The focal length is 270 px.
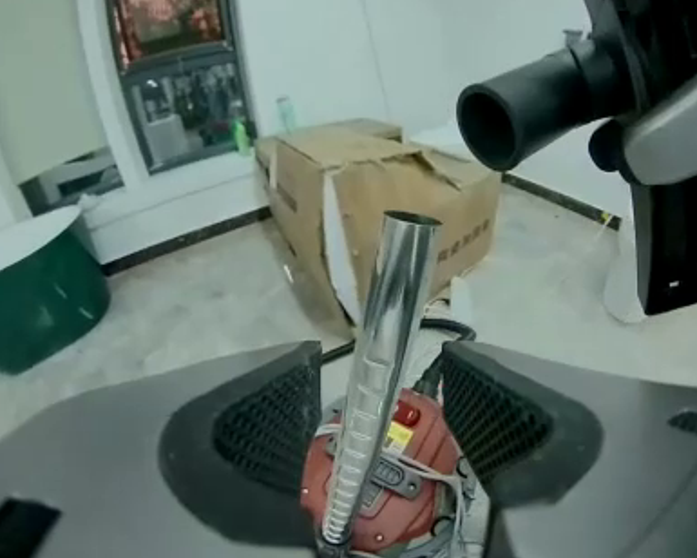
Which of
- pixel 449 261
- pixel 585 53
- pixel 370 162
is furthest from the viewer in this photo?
pixel 449 261

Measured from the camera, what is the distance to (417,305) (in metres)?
0.133

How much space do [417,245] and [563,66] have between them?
0.100m

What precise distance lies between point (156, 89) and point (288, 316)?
1.528 m

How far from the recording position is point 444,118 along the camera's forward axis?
6.160 ft

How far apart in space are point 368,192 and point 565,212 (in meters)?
1.502

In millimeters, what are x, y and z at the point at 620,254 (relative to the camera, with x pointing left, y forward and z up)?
(-995, 734, 29)

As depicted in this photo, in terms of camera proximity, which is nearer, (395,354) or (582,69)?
(582,69)

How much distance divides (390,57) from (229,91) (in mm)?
1107

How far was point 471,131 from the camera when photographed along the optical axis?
9.1 cm

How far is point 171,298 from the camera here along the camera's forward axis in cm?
133.7

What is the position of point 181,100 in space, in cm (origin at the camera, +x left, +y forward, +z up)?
(107.1, 133.4, 102.0)

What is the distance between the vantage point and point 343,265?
0.791m

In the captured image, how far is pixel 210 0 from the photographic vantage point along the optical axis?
1.006 metres

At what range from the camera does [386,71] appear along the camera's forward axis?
58.81 inches

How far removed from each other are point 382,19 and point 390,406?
6.747 ft

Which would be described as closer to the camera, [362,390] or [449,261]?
[362,390]

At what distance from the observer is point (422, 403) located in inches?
18.03

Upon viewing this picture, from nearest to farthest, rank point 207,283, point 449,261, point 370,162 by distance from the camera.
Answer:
1. point 370,162
2. point 449,261
3. point 207,283

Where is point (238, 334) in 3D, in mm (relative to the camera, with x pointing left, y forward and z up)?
(457, 1144, -239)

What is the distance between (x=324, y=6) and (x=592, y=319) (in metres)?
2.142

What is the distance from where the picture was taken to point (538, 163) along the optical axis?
144.6 cm

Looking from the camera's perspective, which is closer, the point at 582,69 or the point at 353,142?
the point at 582,69
